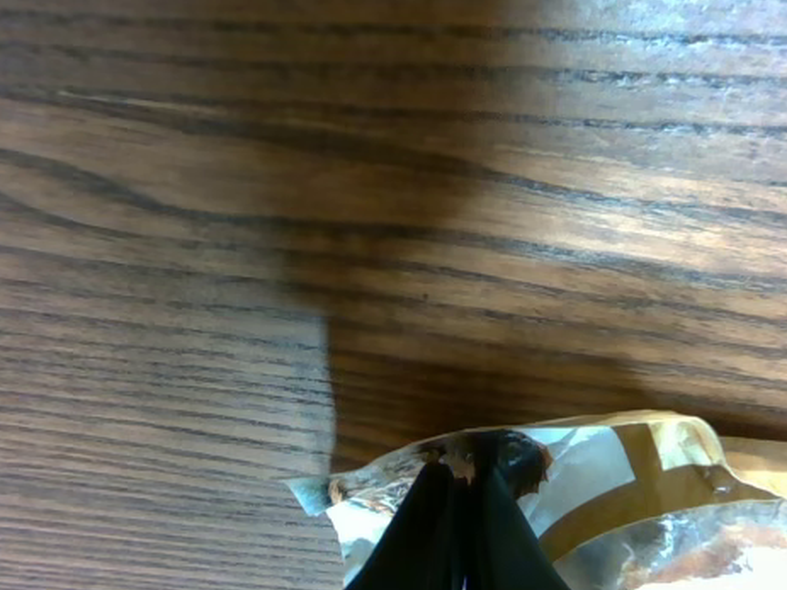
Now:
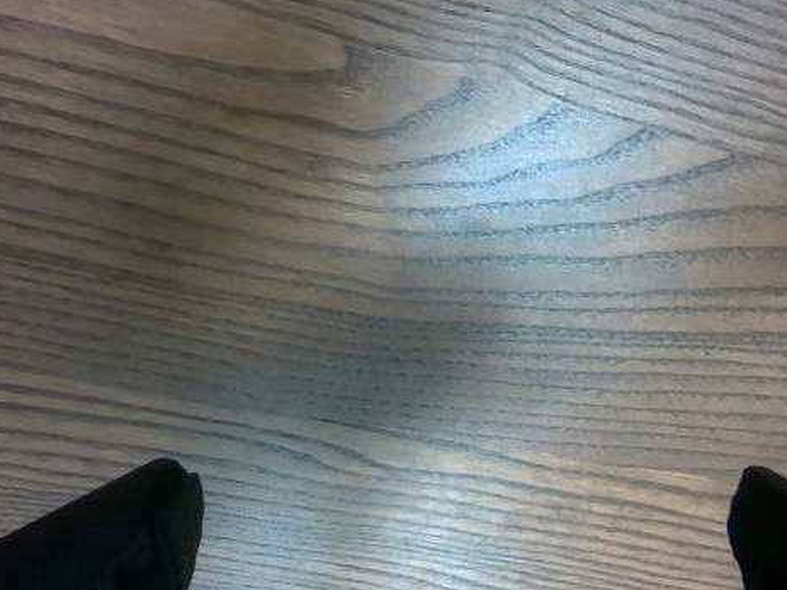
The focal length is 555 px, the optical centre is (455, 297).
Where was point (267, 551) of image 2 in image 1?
[18, 406]
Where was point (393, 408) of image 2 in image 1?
[144, 42]
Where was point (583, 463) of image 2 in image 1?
[707, 179]
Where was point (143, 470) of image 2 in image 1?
on the gripper
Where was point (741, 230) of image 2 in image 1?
out of view
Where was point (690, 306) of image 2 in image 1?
out of view
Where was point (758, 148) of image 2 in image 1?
out of view
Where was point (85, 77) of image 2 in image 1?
out of view
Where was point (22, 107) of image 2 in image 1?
out of view
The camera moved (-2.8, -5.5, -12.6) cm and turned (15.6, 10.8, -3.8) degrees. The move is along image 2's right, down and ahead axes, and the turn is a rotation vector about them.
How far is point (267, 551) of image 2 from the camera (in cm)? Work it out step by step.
Match in image 1: (18, 406)
Lens distortion: small
Without the rotation = (18, 406) rotated by (-15.6, -10.8, 3.8) degrees = (-262, 576)
Disparity in x = -262 - 267 = -529 px
Pixels from centre = -262 - 455 = -717 px
Depth = (focal length * move right - pixels from centre * move ahead) / disparity = (555 * (-2.8) - (-717) * (-12.6)) / (-529) = (-1554 - 9034.2) / (-529) = -10588.2 / (-529) = 20.0 cm
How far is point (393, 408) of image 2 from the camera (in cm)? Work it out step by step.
Match in image 1: (144, 42)
Lens distortion: small
Without the rotation = (144, 42) rotated by (-15.6, -10.8, 3.8) degrees = (41, 165)
Disparity in x = 41 - 393 = -352 px
Pixels from centre = 41 - 455 = -414 px
Depth = (focal length * move right - pixels from centre * move ahead) / disparity = (555 * (-2.8) - (-414) * (-12.6)) / (-352) = (-1554 - 5216.4) / (-352) = -6770.4 / (-352) = 19.2 cm
